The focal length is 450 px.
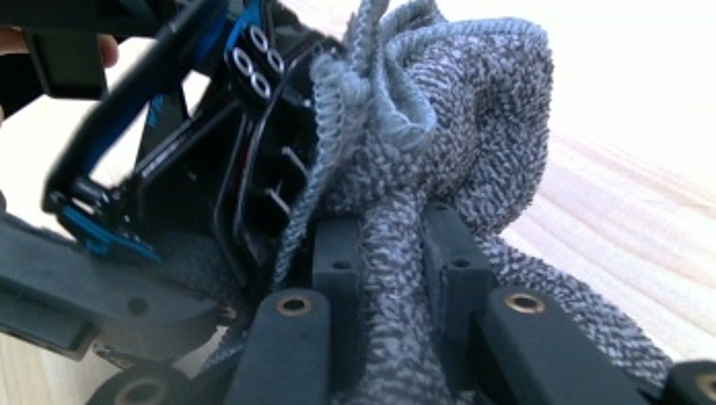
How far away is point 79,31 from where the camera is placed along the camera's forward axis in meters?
0.109

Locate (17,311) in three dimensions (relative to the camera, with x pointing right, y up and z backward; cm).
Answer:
(-5.3, -1.7, -6.7)

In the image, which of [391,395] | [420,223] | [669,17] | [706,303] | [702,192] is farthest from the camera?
[669,17]

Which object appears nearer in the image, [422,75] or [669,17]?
[422,75]

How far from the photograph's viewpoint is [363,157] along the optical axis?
0.306 ft

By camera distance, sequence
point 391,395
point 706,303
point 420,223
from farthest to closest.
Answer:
point 706,303
point 420,223
point 391,395

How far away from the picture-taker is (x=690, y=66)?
9.86 inches

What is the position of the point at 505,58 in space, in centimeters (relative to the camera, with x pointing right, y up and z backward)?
(3.2, 3.2, -10.0)

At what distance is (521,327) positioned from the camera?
0.064 m

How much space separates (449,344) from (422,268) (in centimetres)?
1.6

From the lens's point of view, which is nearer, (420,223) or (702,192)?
(420,223)

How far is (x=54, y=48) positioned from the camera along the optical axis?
0.399 ft

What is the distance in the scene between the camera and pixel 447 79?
0.098 meters

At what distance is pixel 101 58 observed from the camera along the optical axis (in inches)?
5.06

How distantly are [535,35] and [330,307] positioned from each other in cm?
7.5

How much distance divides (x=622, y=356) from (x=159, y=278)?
8.3 cm

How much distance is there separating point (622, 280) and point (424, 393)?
16.0 cm

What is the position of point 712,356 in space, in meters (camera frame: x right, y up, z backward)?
(0.133, -0.058, -0.170)

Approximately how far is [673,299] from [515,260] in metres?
0.126

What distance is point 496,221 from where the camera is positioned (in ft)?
0.383

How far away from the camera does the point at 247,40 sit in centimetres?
8.7

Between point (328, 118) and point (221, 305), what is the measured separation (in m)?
0.039

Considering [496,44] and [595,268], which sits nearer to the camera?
[496,44]
